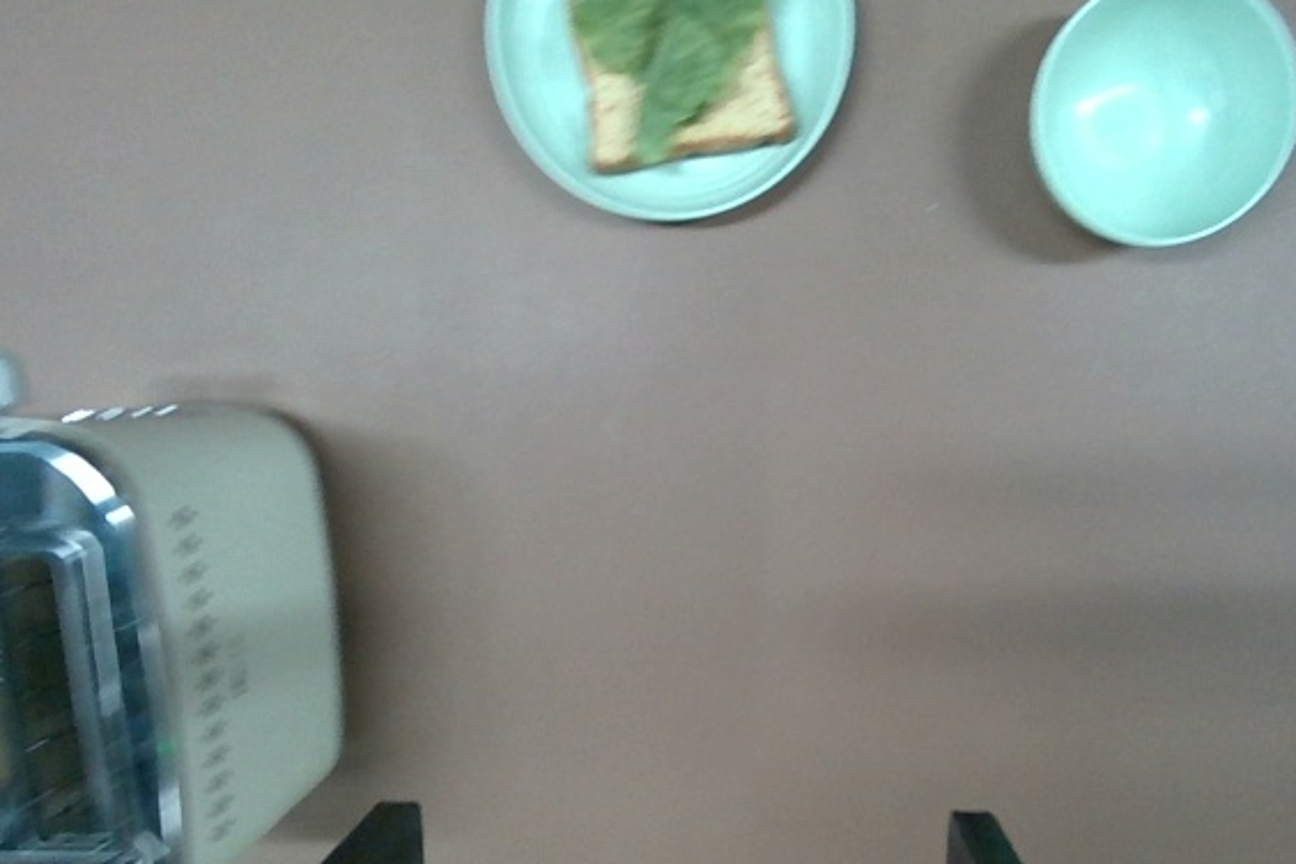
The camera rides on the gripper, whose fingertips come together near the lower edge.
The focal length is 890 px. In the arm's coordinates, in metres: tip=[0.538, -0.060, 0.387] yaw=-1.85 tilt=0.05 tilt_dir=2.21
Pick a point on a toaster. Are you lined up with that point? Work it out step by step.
Toaster: at (171, 674)
Where the gripper would land: (746, 540)
Offset right in the picture ≈ -0.259 m
Offset up in the picture ≈ -0.032 m
Picture right, in the arm's axes = (cos(yaw), sin(yaw)) = (cos(-1.85), sin(-1.85)) = (-0.276, -0.961)
Picture up, in the arm's axes = (-sin(yaw), cos(yaw)) = (0.961, -0.276)
Move = offset right · picture right + offset up · picture up = -0.259 · (-0.276, -0.961) + (-0.032) · (0.961, -0.276) = (0.041, 0.258) m
New position = tip + move = (0.538, -0.060) + (0.041, 0.258) = (0.579, 0.198) m
Distance to move = √(0.041² + 0.258²) = 0.261 m
Lined up (within 0.02 m)? 0.261 ≥ 0.02, so no
